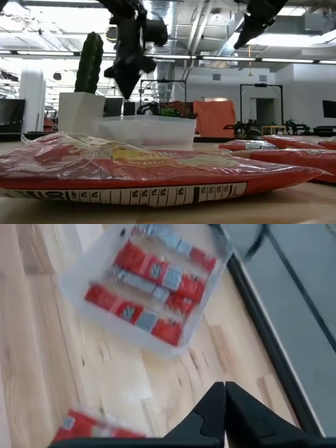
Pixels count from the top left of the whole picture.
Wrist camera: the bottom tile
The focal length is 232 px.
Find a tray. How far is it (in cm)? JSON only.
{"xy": [115, 330], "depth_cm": 36.1}
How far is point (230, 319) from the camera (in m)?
0.442
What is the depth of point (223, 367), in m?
0.398
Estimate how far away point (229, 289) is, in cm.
47.0
